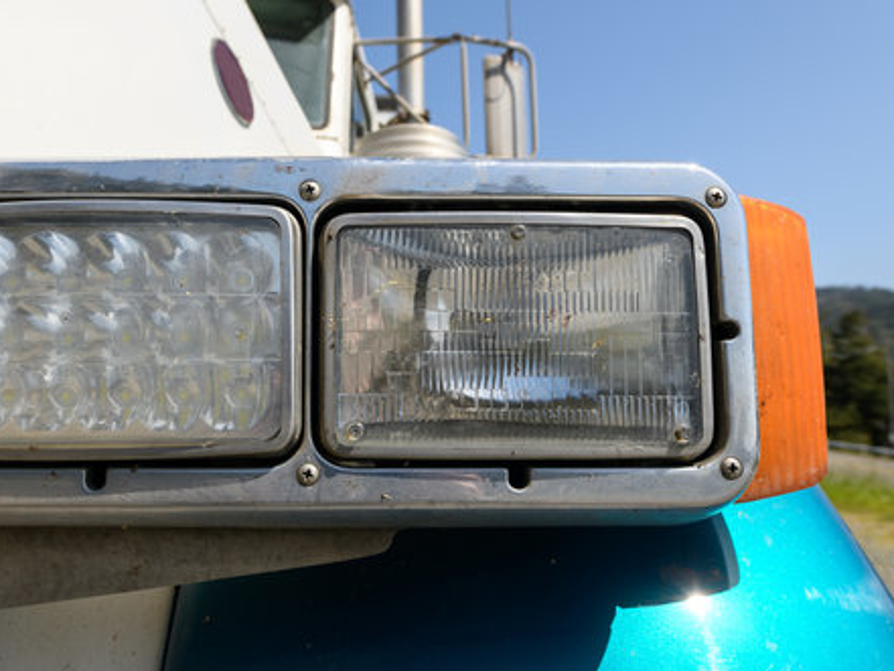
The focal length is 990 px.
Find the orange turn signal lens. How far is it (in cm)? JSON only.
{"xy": [787, 351], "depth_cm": 44.6}
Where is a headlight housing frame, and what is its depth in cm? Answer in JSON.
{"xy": [309, 459], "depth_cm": 40.7}
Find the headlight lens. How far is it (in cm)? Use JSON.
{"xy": [98, 329], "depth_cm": 40.2}
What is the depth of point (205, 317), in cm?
40.5
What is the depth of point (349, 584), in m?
0.489
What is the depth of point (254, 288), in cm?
40.8
